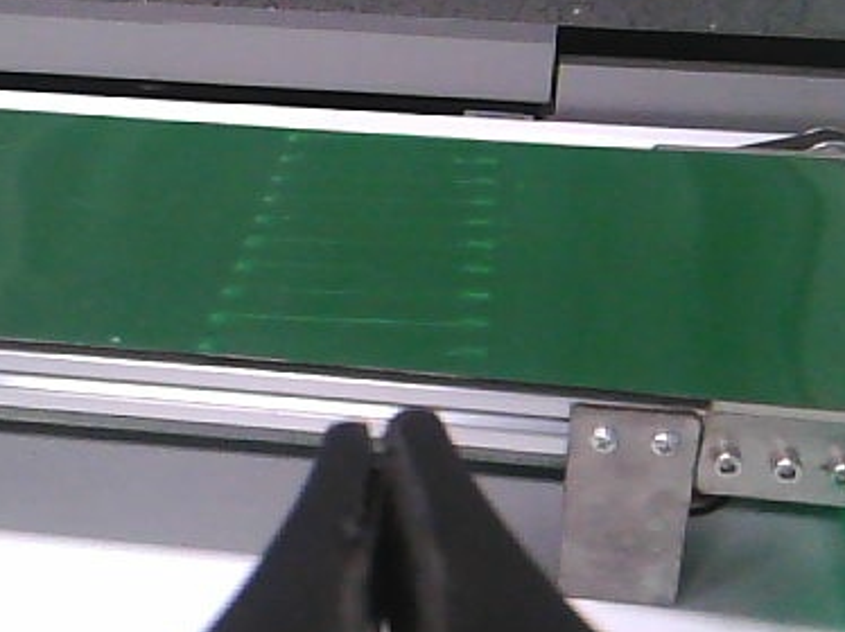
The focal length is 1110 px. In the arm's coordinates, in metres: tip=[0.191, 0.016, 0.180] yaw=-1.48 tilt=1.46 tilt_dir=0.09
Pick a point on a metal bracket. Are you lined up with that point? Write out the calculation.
Metal bracket: pixel (633, 502)
Going straight down, the gripper lands: below the picture
Gap right in the picture ≈ 0.072 m
Gap up in the picture ≈ 0.146 m
Picture right, in the arm's axes = (cos(yaw), sin(yaw)) = (cos(-1.48), sin(-1.48)) = (0.091, -0.996)
Picture up, in the arm's axes = (-sin(yaw), cos(yaw)) = (0.996, 0.091)
Move = gap right · picture right + gap up · picture up = 0.072 · (0.091, -0.996) + 0.146 · (0.996, 0.091) = (0.152, -0.058) m
Goal = tip + move = (0.191, 0.016) + (0.152, -0.058) = (0.343, -0.042) m
Length of the move = √(0.152² + (-0.058)²) = 0.163 m
Lined up (within 0.02 m)? 0.163 ≥ 0.02, so no
